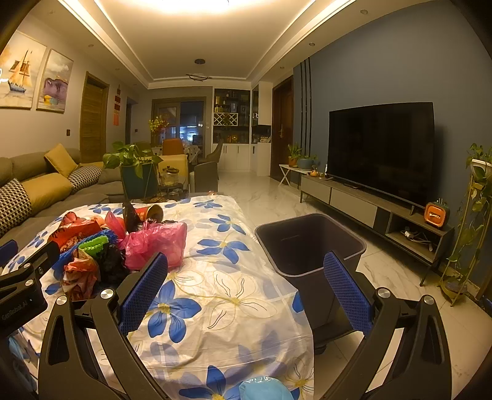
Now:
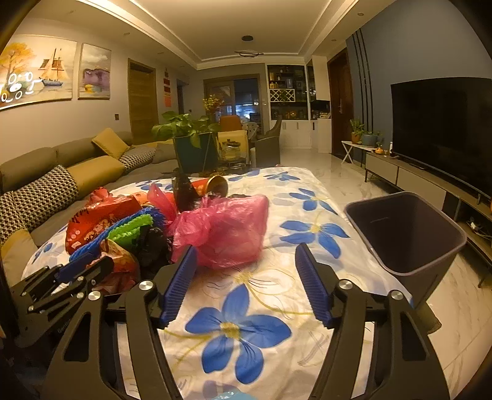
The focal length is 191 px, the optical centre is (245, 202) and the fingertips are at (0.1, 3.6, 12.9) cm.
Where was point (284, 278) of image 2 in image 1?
[197, 276]
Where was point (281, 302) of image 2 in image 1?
[195, 290]
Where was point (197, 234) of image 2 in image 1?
[141, 246]
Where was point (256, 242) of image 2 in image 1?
[179, 253]
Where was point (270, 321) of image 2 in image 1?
[188, 302]
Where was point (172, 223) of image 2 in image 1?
[123, 240]
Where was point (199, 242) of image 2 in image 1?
[142, 251]
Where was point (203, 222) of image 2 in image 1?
[144, 239]
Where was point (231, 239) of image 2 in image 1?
[162, 251]
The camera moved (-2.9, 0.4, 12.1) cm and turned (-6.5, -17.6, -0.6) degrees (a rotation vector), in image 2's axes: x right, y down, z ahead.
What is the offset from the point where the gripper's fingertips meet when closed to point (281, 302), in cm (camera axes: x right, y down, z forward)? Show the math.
Same point in image 1: (195, 290)
Lens distortion: noticeable, but triangulation still works here
With the camera's turn undone = (195, 290) rotated by (6.5, 17.6, 0.6) degrees = (255, 262)
Disparity in y = 262 - 302 = -40 px
Pixels from centre = 262 - 202 = 60 px
Depth = (focal length × move down - pixels from centre × move ahead) / disparity = (191 × 0.4 - 60 × 12.1) / (-40) = (76.4 - 726) / (-40) = -649.6 / (-40) = 16.2 cm
Right of the camera ≈ 3.4 cm
Down from the camera ≈ 9.6 cm
Offset = (right, down, depth) - fingertips = (3.4, 9.6, 16.2) - (0.1, 3.6, 12.9) = (3.3, 6.0, 3.3) cm
Between the fingers? no
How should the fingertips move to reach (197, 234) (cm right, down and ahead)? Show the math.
Same point in image 1: (141, 246)
Lens distortion: too large to triangulate
Estimated depth ≈ 18.0 cm
Right of the camera ≈ -4.7 cm
Down from the camera ≈ 3.1 cm
Offset = (right, down, depth) - fingertips = (-4.7, 3.1, 18.0) - (0.1, 3.6, 12.9) = (-4.8, -0.5, 5.1) cm
Between the fingers? no
